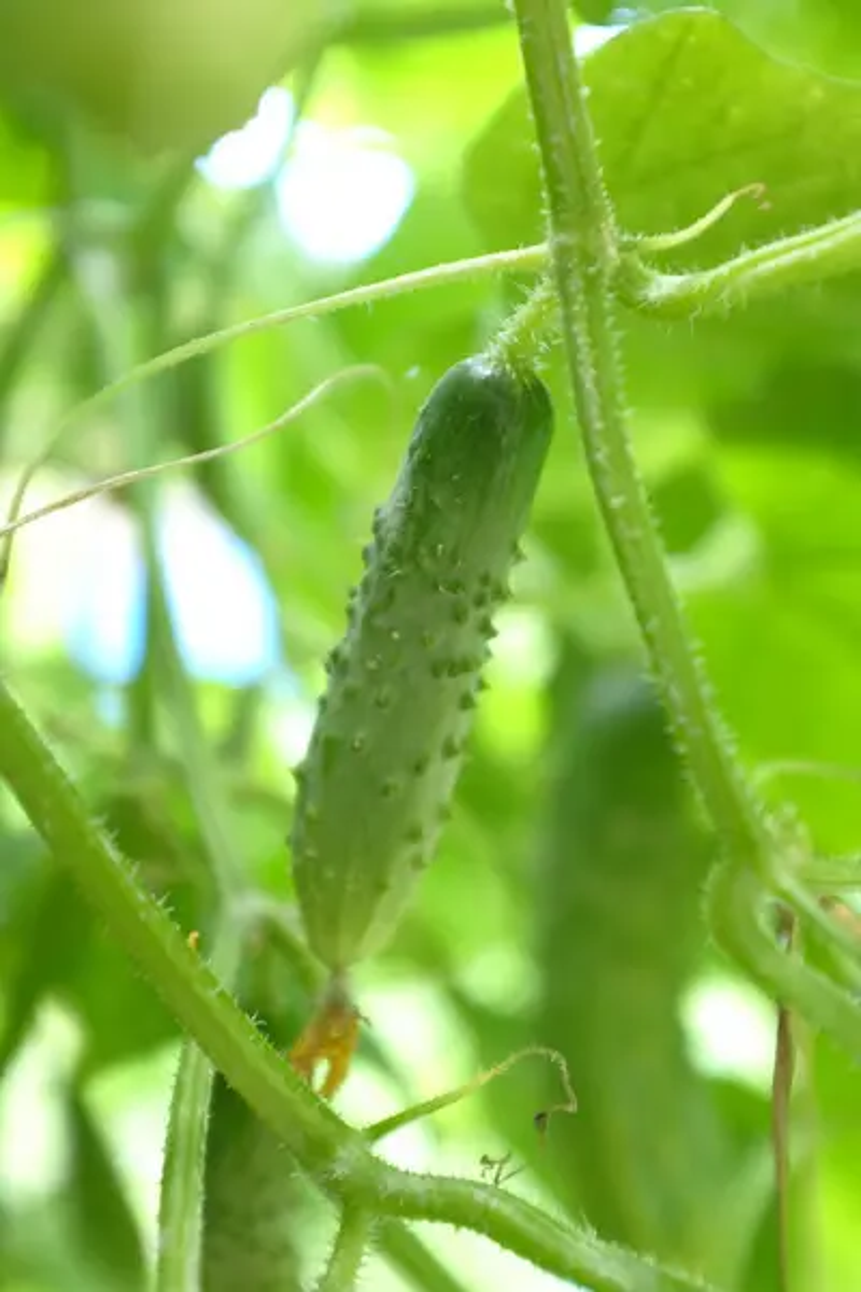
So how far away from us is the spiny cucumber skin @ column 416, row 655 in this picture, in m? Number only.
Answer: 0.412
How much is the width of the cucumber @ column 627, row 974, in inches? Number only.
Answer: 1.3
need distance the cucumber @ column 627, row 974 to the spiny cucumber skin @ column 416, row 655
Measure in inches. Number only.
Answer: 7.1
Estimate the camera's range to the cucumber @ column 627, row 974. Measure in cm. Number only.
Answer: 57.6
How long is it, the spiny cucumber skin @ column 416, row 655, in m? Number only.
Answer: 0.090
